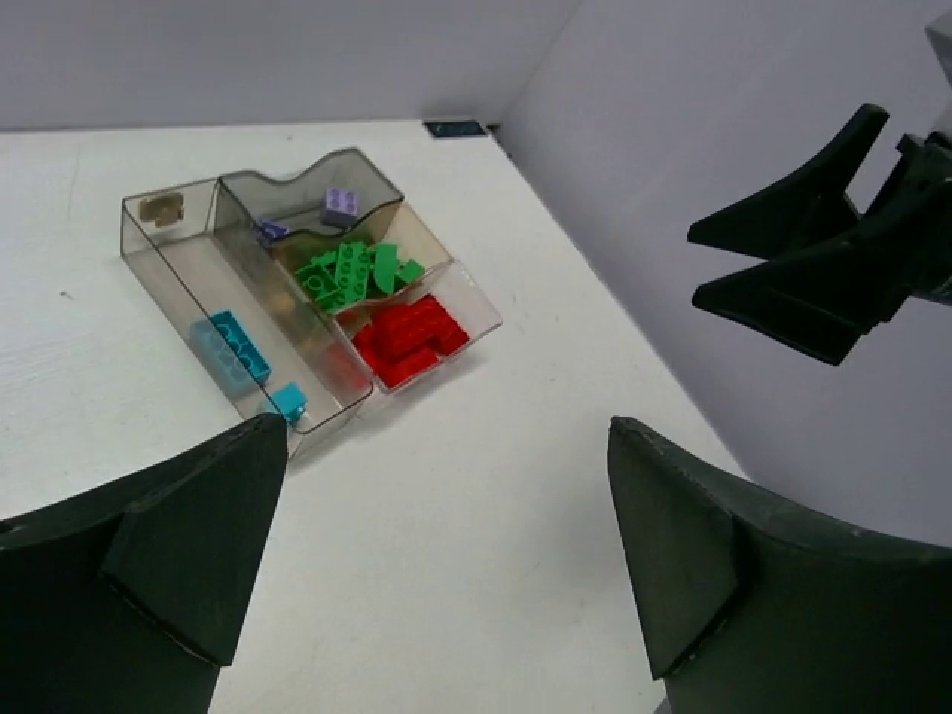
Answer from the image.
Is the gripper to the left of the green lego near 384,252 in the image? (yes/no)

No.

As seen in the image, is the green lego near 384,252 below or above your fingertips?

Above.

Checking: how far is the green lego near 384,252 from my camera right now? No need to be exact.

About 21 inches.

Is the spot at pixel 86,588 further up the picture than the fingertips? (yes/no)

No.

